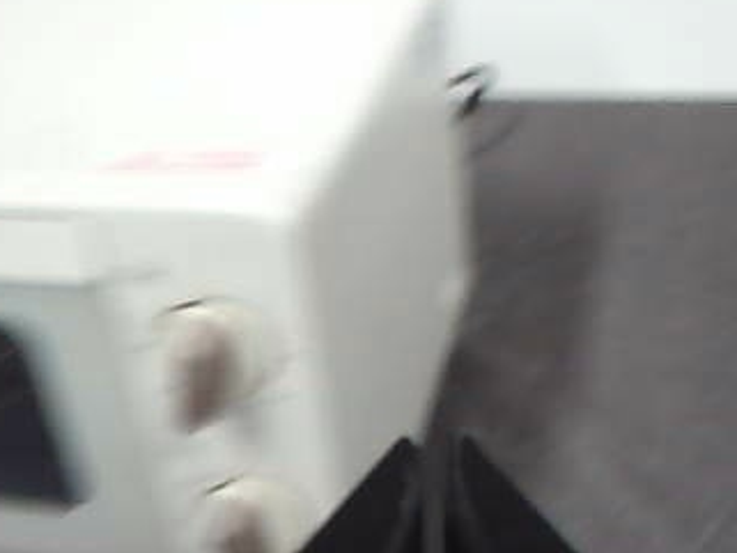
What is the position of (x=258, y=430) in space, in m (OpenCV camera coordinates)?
(-0.035, 0.049, 0.337)

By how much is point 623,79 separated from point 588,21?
0.052 metres

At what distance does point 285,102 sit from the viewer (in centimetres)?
34.5

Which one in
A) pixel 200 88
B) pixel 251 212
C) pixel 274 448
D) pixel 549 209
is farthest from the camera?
pixel 549 209

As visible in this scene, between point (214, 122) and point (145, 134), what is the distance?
0.022 meters

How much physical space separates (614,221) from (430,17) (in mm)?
255

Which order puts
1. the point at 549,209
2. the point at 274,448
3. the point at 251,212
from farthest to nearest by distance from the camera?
1. the point at 549,209
2. the point at 274,448
3. the point at 251,212

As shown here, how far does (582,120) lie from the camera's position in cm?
74.5

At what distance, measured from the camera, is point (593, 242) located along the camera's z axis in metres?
0.614

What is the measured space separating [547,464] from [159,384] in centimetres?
20.9

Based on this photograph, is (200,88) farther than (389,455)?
Yes

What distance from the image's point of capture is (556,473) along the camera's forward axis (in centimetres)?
46.8

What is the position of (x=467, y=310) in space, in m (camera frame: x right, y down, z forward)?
(0.055, 0.019, 0.574)

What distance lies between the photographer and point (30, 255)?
321 mm

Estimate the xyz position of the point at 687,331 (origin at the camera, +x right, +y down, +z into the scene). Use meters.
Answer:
(0.167, 0.029, 0.536)

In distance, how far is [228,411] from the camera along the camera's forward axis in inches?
13.20

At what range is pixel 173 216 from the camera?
0.298 metres

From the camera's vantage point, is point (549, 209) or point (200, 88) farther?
point (549, 209)

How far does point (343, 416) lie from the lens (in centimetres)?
34.1

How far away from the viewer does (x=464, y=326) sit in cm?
56.2

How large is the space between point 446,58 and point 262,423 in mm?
196

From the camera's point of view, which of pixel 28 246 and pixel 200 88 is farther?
pixel 200 88

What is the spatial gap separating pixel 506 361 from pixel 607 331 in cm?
5.8
